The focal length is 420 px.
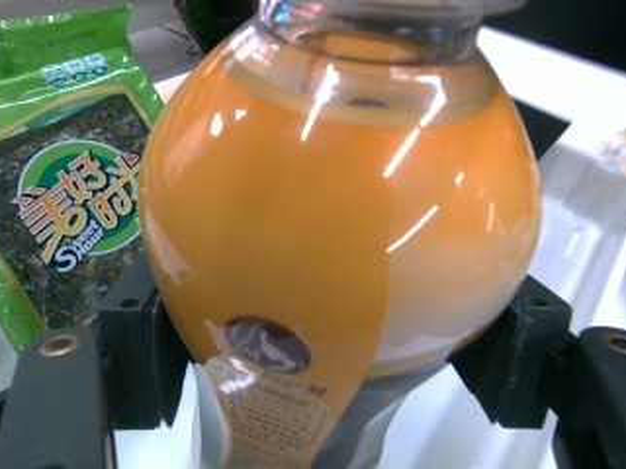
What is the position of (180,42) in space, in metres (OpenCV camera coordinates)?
(-0.607, -0.887, 1.886)

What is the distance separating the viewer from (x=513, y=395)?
7.7 cm

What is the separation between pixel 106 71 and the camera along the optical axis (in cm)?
18.0

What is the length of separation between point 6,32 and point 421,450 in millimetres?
229

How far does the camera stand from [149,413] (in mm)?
73

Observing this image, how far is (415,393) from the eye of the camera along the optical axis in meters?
0.184

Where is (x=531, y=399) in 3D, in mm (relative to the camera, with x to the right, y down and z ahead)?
(38, 29, 78)

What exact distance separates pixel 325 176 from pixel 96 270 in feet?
0.450

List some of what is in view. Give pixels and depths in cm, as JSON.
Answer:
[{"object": "green seaweed packet", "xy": [4, 186], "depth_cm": 14.6}]

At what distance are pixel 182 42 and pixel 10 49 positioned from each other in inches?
77.84

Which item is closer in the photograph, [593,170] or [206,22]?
[206,22]

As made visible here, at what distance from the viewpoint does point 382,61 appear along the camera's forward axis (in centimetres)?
5.3

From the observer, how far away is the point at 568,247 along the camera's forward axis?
26.8 cm

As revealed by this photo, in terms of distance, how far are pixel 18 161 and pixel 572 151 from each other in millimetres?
302

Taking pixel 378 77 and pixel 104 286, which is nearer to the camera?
pixel 378 77

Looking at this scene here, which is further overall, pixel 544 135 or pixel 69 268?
pixel 544 135

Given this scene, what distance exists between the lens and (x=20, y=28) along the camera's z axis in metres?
0.155

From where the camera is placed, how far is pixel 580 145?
0.911ft
